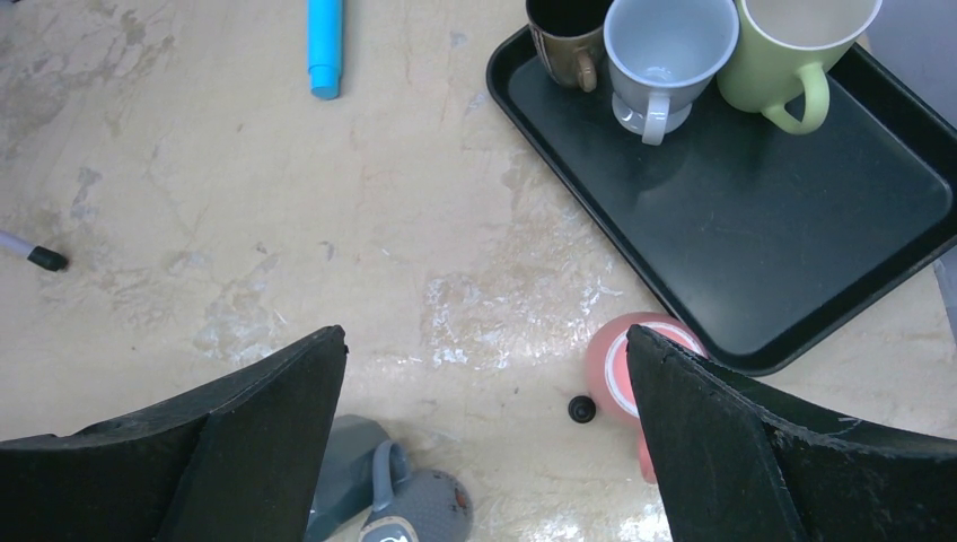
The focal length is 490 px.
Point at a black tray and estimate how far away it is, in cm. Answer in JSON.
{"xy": [769, 225], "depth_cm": 38.1}
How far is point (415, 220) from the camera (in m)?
0.437
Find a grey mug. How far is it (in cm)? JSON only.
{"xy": [420, 499], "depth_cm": 33.8}
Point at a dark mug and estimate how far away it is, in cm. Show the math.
Position in the image: (567, 22)
Endpoints: (535, 45), (603, 45)
Apparent size = 603 - 535 = 68 px
Physical size: about 5.1 cm
Distance from the camera = focal length * physical size / apparent size = 490 * 5.1 / 68 = 36.8 cm
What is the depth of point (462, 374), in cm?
40.6
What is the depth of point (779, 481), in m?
0.074
